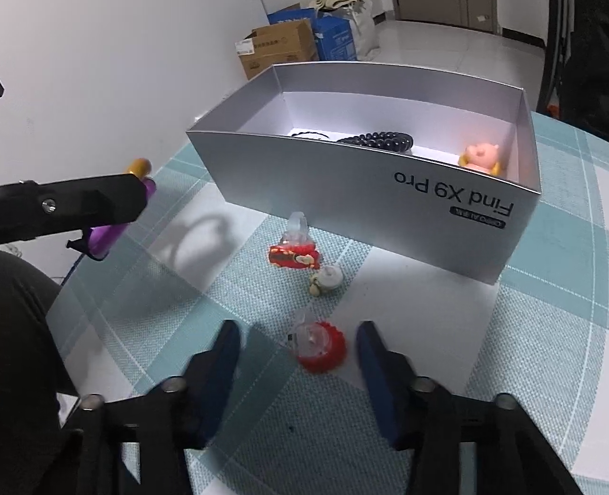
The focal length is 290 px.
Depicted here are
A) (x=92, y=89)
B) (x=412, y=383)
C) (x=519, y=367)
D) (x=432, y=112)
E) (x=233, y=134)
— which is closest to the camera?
(x=412, y=383)

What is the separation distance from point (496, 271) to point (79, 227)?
173 mm

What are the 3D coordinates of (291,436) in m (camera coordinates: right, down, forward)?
(-0.005, 0.080, 0.105)

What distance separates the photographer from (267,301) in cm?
14.8

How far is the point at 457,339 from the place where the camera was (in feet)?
0.370

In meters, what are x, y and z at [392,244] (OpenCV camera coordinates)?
(0.044, -0.002, 0.142)

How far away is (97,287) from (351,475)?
215 mm

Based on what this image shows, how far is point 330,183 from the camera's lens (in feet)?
0.427

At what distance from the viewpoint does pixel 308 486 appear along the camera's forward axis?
9.0cm

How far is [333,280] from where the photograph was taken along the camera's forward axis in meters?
0.136

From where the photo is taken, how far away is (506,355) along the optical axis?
10.1 cm

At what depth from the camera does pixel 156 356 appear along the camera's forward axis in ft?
0.467

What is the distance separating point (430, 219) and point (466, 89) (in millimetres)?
98

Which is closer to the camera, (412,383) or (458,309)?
(412,383)

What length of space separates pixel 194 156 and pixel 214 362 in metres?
0.223

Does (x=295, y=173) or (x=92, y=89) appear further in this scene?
(x=92, y=89)

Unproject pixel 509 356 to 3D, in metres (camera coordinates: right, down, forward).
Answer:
(0.092, 0.048, 0.100)

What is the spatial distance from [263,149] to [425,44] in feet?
6.122

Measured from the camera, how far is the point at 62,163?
2.054 ft

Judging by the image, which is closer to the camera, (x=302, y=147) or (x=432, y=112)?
(x=302, y=147)

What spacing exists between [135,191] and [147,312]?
3.87 inches

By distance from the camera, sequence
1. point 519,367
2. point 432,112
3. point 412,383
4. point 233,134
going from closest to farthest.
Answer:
point 412,383 → point 519,367 → point 233,134 → point 432,112

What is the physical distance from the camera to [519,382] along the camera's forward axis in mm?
91
